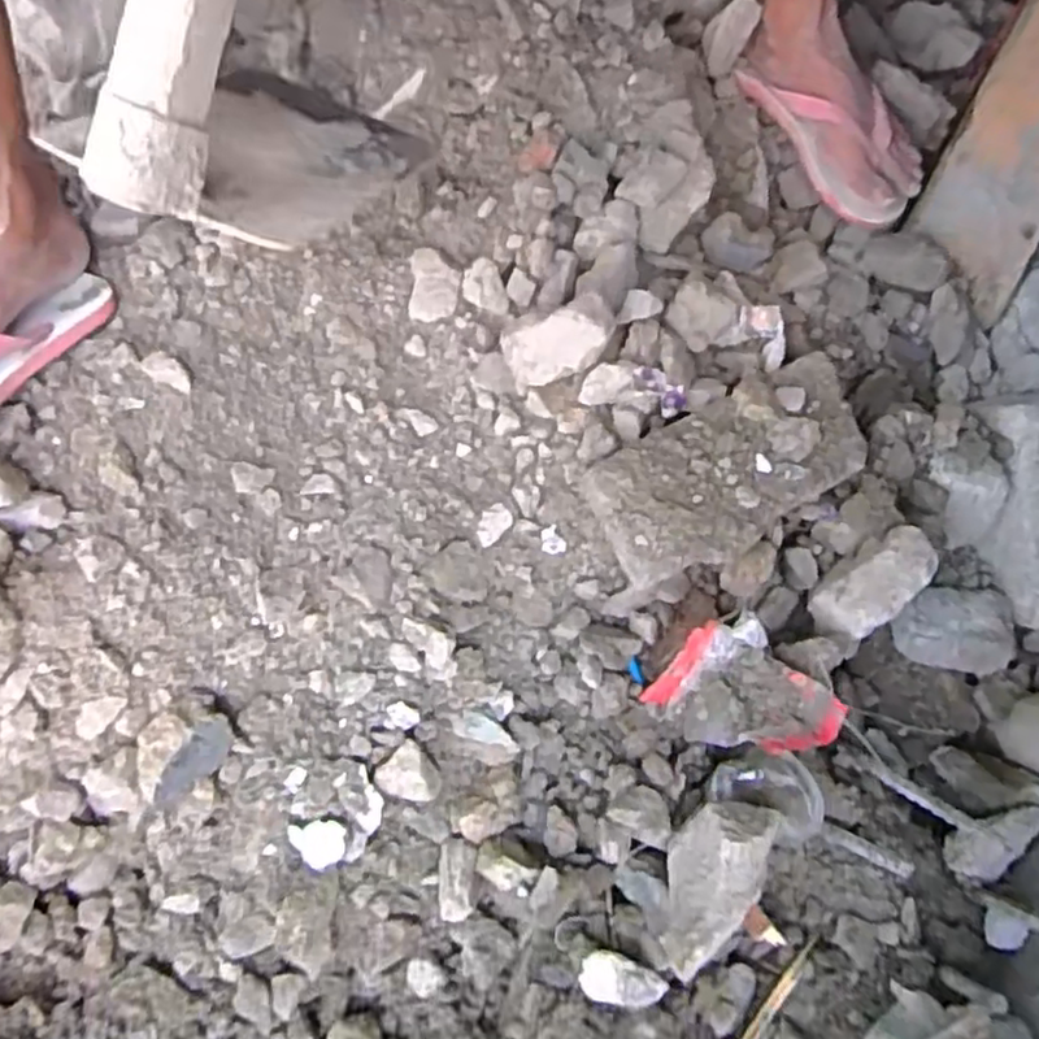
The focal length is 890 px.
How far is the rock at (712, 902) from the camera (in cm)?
60.6
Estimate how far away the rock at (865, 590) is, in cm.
68.3
